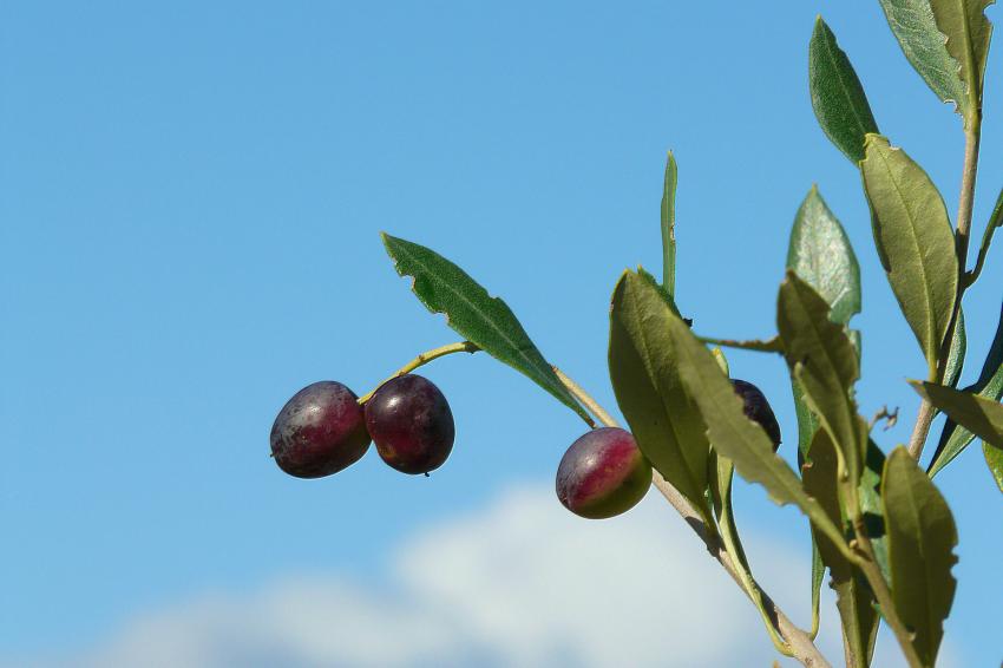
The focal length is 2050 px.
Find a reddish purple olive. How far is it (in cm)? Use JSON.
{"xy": [319, 431], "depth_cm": 41.2}
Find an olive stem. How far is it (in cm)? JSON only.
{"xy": [425, 361], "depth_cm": 39.5}
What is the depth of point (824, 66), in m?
0.375
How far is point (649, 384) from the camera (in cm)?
32.0
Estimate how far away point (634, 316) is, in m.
0.312
